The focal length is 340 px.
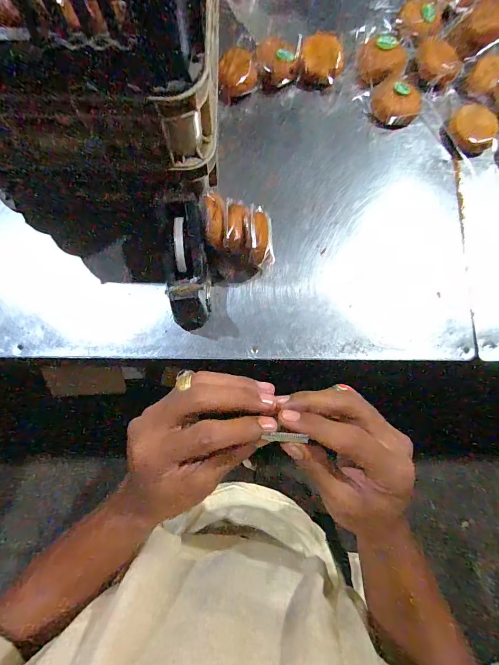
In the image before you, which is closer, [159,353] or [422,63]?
[159,353]

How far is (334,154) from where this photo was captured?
699 millimetres

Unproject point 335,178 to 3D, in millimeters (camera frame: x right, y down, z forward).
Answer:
(174, -313, 691)

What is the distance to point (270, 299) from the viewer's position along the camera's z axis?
63.4 centimetres

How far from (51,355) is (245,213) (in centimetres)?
41.8

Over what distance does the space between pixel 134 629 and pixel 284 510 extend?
0.341 metres

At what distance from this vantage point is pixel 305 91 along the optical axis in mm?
707

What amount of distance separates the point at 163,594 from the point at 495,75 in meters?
1.038

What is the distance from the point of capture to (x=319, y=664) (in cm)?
24.4

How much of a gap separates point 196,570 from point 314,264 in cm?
51.3

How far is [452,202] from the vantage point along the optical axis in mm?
706

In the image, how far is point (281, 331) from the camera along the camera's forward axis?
0.628m

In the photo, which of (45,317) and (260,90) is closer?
(45,317)

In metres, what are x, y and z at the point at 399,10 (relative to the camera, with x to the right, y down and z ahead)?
(0.317, -0.679, 0.718)

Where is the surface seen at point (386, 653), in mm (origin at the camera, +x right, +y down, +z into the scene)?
(135, 317, 336)

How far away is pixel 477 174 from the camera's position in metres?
0.689

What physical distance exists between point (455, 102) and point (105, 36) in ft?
2.303

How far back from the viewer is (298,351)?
624 millimetres

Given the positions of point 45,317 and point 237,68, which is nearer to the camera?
point 45,317

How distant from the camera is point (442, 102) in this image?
71.0cm

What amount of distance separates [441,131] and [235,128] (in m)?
0.426
